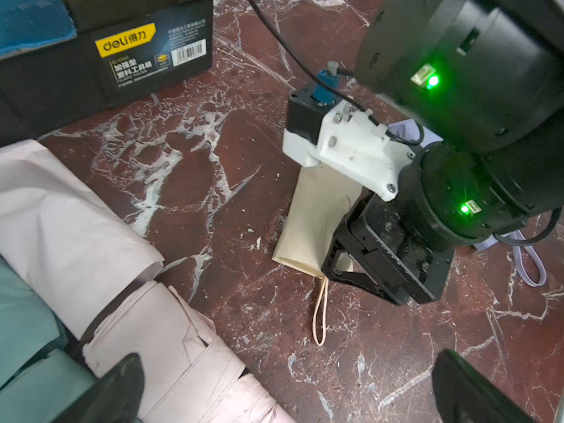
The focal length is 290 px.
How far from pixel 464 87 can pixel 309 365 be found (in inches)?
9.24

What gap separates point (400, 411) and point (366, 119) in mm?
234

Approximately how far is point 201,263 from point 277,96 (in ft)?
0.721

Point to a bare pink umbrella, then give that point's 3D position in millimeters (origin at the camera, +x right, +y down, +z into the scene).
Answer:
(188,358), at (-65, 95, 213)

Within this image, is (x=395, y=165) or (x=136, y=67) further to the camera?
(x=136, y=67)

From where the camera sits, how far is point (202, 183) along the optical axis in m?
0.309

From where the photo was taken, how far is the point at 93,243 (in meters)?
0.238

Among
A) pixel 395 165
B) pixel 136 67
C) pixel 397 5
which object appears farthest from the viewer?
pixel 136 67

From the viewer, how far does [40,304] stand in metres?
0.227

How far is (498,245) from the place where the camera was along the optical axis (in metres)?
0.349

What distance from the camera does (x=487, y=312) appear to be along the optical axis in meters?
0.314

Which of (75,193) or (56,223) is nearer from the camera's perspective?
(56,223)

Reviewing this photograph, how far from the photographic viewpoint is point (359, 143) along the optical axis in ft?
0.646

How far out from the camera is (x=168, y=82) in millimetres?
336

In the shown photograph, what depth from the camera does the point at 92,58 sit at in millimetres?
260

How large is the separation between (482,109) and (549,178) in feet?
0.176

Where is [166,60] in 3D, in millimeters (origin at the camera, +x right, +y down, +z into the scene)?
(-123, -152, 312)

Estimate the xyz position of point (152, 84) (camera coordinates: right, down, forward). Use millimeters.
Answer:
(-143, -132, 324)
